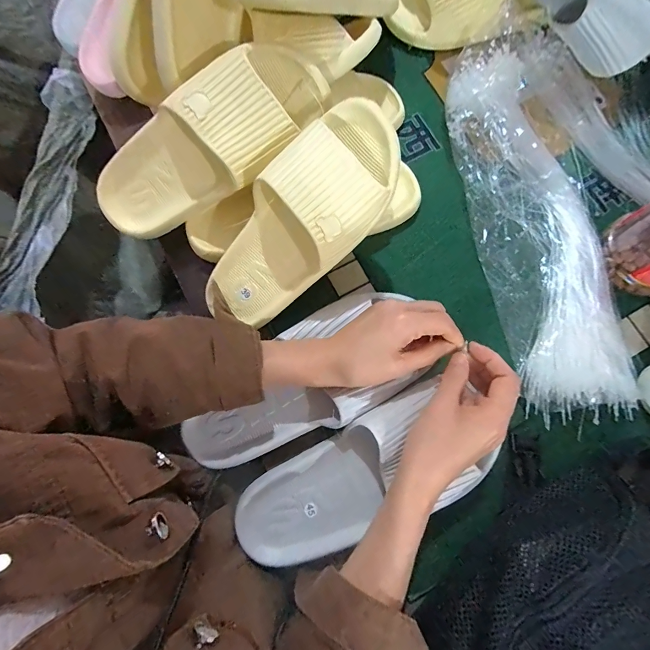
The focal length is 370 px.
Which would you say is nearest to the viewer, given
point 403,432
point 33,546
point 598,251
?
point 33,546

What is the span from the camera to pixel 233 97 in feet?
1.056

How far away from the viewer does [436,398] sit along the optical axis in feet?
1.002

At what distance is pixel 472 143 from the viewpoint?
43.7 cm

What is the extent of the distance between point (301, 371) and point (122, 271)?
0.438m

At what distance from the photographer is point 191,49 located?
367 mm

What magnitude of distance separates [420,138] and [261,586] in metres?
0.517

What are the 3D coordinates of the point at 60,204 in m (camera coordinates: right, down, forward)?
(-0.339, -0.154, 0.468)

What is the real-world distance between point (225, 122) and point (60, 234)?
289 millimetres

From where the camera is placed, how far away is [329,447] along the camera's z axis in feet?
1.162

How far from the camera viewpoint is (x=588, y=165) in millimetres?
450

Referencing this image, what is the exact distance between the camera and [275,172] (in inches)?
12.05

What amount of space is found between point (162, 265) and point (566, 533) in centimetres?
64.5

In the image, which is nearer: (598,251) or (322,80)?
(322,80)

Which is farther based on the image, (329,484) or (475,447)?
(329,484)

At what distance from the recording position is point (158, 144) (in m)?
0.360

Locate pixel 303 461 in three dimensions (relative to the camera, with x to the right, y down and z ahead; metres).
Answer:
(-0.020, 0.131, 0.351)

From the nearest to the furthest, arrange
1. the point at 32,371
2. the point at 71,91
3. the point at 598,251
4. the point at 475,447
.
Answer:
the point at 32,371 → the point at 475,447 → the point at 598,251 → the point at 71,91

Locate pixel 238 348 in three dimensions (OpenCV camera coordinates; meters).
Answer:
(-0.073, 0.020, 0.308)

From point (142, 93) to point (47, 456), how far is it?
38.8 centimetres

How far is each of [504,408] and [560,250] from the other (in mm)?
228

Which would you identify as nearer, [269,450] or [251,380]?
[251,380]

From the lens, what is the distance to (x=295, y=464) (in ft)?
1.155
